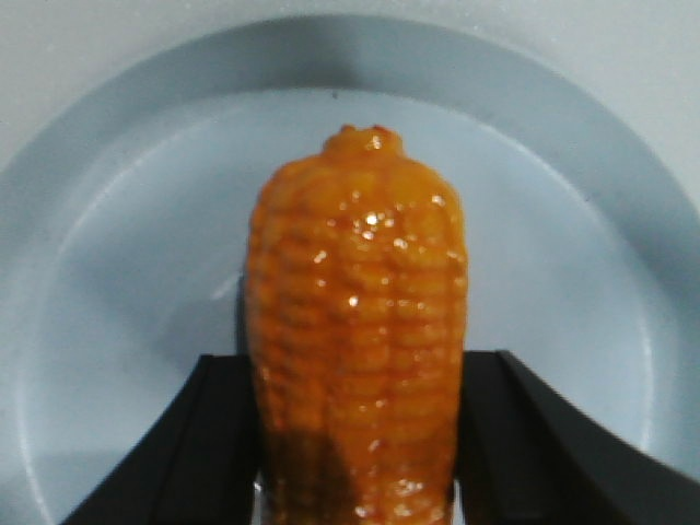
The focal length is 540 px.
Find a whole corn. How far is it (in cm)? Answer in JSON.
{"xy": [356, 265], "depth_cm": 8.7}
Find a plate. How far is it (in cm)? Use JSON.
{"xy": [127, 201], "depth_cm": 12.4}
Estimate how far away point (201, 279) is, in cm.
12.9
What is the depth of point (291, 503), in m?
0.10
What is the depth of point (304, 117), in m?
0.13
